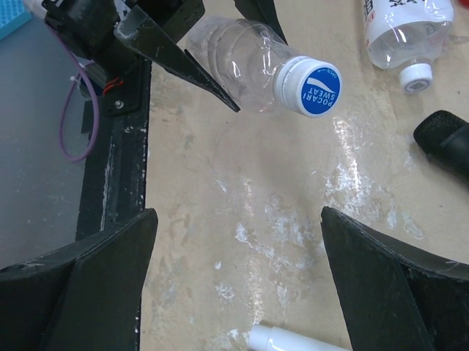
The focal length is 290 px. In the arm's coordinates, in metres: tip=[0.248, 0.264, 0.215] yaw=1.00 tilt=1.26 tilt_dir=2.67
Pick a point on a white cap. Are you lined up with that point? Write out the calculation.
White cap: at (308, 83)
Where the gripper would land if lowered straight down: (289, 255)
Gap right in the picture ≈ 0.043 m
Gap up in the picture ≈ 0.063 m
Picture right, in the arm's axes = (cos(yaw), sin(yaw)) = (cos(1.00), sin(1.00)) = (0.540, 0.841)
Picture up, in the arm's axes = (-sin(yaw), cos(yaw)) = (-0.841, 0.540)
Move = gap right × picture right + gap up × picture up = 0.043 × (0.540, 0.841) + 0.063 × (-0.841, 0.540) = (-0.030, 0.070) m
Target = tip + move = (0.248, 0.264) + (-0.030, 0.070) = (0.218, 0.334) m
Distance to move = √((-0.030)² + 0.070²) = 0.076 m
Lined up (within 0.02 m)? 0.076 ≥ 0.02, so no
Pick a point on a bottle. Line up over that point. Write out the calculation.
Bottle: at (407, 31)
Where the gripper would land if lowered straight down: (289, 255)
Gap right in the picture ≈ 0.148 m
Gap up in the picture ≈ 0.219 m
Picture right, in the arm's axes = (cos(yaw), sin(yaw)) = (cos(1.00), sin(1.00)) = (0.540, 0.841)
Picture up, in the arm's axes = (-sin(yaw), cos(yaw)) = (-0.841, 0.540)
Move = gap right × picture right + gap up × picture up = 0.148 × (0.540, 0.841) + 0.219 × (-0.841, 0.540) = (-0.104, 0.243) m
Target = tip + move = (0.248, 0.264) + (-0.104, 0.243) = (0.144, 0.507) m
Distance to move = √((-0.104)² + 0.243²) = 0.264 m
Lined up to begin with (within 0.02 m)? 0.264 ≥ 0.02, so no
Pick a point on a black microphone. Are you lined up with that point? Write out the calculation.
Black microphone: at (442, 135)
Where the gripper would land if lowered straight down: (289, 255)
Gap right in the picture ≈ 0.162 m
Gap up in the picture ≈ 0.103 m
Picture right, in the arm's axes = (cos(yaw), sin(yaw)) = (cos(1.00), sin(1.00)) = (0.540, 0.841)
Picture up, in the arm's axes = (-sin(yaw), cos(yaw)) = (-0.841, 0.540)
Move = gap right × picture right + gap up × picture up = 0.162 × (0.540, 0.841) + 0.103 × (-0.841, 0.540) = (0.001, 0.192) m
Target = tip + move = (0.248, 0.264) + (0.001, 0.192) = (0.249, 0.456) m
Distance to move = √(0.001² + 0.192²) = 0.192 m
Lined up (within 0.02 m)? 0.192 ≥ 0.02, so no
